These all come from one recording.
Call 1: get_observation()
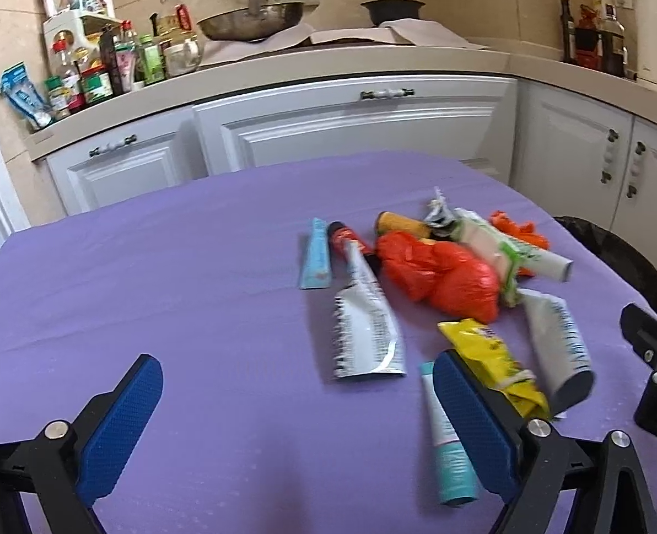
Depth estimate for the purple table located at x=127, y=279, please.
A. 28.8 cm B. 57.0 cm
A
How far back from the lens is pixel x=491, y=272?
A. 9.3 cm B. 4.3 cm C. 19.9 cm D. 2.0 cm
C
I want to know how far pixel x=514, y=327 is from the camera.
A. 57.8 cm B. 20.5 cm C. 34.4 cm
B
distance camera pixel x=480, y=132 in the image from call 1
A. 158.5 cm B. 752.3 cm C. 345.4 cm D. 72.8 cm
D
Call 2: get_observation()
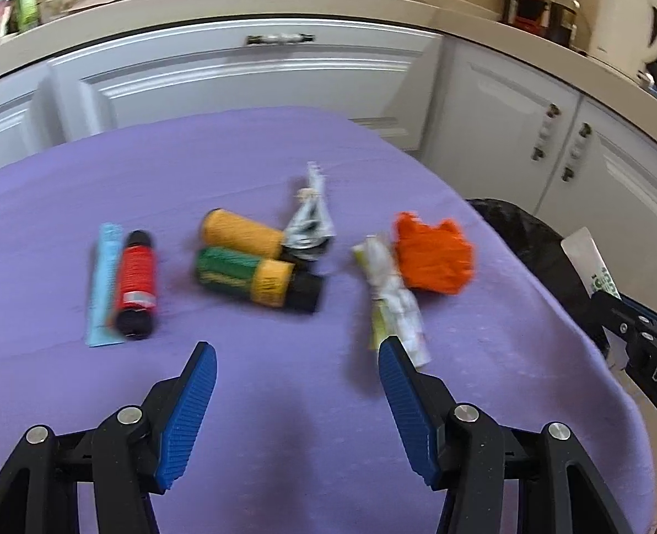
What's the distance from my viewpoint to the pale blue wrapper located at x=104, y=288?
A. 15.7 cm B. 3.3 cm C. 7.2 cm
A
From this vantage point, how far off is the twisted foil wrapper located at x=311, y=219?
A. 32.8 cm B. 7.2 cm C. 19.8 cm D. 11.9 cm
C
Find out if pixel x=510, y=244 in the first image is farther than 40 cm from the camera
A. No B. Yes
A
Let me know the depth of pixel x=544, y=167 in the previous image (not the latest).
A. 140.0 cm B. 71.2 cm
B
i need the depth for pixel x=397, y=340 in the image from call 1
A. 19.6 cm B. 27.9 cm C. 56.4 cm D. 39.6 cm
A
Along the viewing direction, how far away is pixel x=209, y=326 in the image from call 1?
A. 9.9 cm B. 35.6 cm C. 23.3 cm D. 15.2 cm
C
